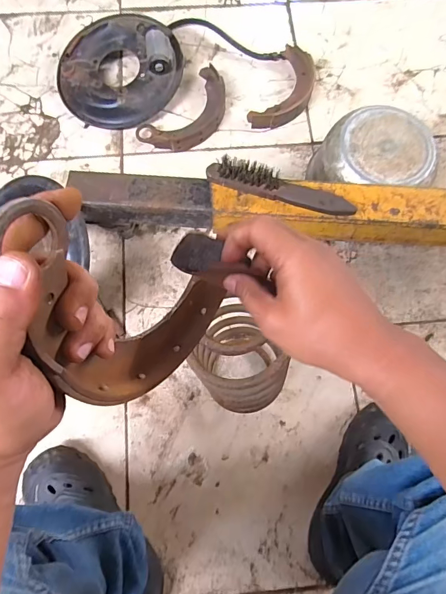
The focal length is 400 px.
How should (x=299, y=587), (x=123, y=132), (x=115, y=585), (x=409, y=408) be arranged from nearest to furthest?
(x=409, y=408)
(x=115, y=585)
(x=299, y=587)
(x=123, y=132)

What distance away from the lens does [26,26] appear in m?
0.92

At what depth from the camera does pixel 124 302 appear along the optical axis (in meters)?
0.75

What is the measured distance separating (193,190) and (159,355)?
38.8cm

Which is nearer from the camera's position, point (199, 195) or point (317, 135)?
point (199, 195)

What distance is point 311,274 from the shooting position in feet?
0.82

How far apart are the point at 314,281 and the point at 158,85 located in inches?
29.68

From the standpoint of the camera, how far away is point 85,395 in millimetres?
221

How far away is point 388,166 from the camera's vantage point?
695mm

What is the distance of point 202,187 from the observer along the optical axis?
2.096 ft

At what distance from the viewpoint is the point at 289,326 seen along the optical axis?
0.26m

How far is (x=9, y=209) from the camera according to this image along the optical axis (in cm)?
16.8

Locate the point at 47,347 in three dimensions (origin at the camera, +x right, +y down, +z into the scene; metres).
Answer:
(-0.089, 0.026, 0.205)

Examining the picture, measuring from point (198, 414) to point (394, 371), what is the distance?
20.03 inches

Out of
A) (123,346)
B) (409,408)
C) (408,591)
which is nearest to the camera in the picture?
(409,408)

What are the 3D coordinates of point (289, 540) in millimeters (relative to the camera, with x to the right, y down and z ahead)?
(105, 387, 644)

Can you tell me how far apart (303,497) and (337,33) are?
97.8 centimetres

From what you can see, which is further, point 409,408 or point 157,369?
point 157,369

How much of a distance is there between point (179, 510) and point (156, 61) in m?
0.84

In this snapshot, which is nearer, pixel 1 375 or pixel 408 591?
pixel 1 375

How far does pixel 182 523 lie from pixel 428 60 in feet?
3.50

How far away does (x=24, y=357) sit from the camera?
0.611 feet

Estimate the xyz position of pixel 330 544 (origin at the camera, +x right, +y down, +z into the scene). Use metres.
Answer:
(0.147, 0.339, 0.553)
